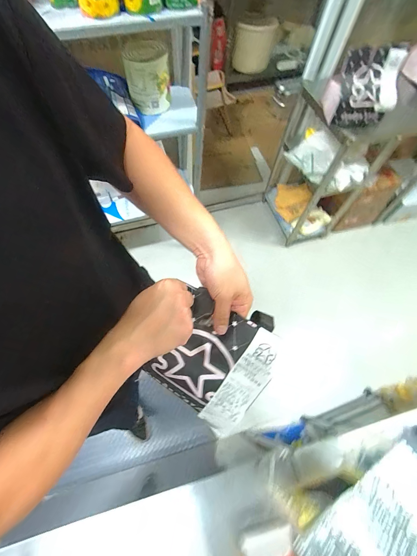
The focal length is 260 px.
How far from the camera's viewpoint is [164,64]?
83.4 centimetres

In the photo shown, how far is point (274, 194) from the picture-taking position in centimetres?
173.3

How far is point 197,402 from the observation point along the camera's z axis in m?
0.453

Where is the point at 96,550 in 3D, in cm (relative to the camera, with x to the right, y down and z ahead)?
(-22.9, 55.0, 50.8)

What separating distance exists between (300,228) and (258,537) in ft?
4.509

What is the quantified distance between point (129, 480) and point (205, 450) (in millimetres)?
348

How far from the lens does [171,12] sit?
650 mm

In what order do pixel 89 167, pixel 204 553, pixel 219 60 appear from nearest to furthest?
pixel 89 167 < pixel 204 553 < pixel 219 60

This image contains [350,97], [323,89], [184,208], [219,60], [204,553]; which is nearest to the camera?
[184,208]

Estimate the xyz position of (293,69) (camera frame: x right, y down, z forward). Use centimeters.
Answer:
(68.5, -172.3, 219.8)

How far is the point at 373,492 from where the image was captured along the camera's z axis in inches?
17.80

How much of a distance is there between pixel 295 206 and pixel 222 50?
4.875ft

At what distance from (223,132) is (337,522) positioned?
2.280m

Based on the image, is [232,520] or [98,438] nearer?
[232,520]

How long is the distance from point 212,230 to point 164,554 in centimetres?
65.1

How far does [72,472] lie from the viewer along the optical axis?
3.586 ft

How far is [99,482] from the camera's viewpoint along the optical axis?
1.078 m

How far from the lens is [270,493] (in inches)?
21.68

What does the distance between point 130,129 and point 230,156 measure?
71.76 inches

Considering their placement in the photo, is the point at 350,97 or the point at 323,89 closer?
the point at 350,97

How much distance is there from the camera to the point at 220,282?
38.2 centimetres

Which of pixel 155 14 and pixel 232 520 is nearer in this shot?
pixel 232 520

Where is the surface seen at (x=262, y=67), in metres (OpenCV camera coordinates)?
(0.436, -1.780, 2.232)
